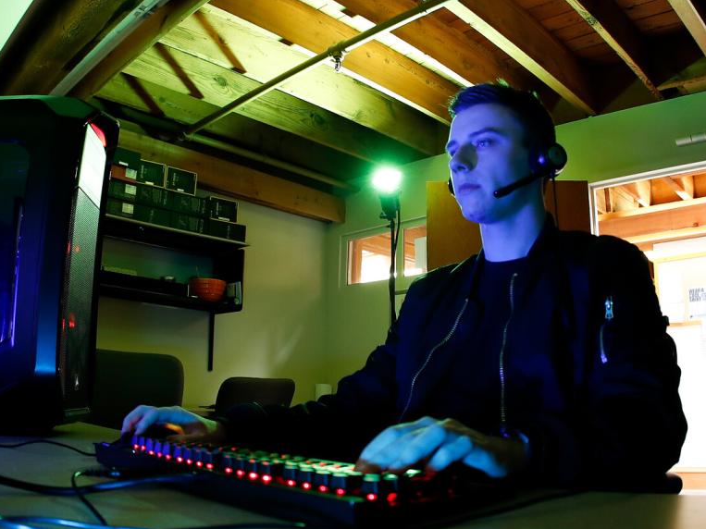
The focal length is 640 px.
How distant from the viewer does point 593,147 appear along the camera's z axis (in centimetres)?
419

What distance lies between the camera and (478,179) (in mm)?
1295

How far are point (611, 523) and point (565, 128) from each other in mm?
4207

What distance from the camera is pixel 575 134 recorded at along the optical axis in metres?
4.28

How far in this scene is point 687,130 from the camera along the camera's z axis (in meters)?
3.86

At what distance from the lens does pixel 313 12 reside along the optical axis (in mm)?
3473

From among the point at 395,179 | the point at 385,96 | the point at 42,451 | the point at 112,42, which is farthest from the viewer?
the point at 385,96

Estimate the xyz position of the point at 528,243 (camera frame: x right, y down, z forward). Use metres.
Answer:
(0.34, -0.04, 1.26)

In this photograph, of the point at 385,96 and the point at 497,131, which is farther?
the point at 385,96

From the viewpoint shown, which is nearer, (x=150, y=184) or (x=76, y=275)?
(x=76, y=275)

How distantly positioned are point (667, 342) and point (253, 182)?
450cm

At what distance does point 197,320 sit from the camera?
4884mm

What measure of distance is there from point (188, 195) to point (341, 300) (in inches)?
66.4

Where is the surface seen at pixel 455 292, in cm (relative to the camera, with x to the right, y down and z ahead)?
(21, 6, 131)

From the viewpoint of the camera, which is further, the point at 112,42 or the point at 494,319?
the point at 112,42

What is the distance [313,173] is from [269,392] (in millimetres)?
2316

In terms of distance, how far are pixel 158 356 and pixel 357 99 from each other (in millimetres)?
2665

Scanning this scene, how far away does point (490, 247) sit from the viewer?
1.31 metres

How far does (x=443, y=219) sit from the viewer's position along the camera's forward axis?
3991mm

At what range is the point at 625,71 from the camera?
417cm

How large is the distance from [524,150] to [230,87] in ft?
10.0

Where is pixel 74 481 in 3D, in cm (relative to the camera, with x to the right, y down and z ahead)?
(-24, 19, 55)

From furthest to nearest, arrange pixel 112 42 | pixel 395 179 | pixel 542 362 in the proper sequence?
pixel 395 179, pixel 112 42, pixel 542 362
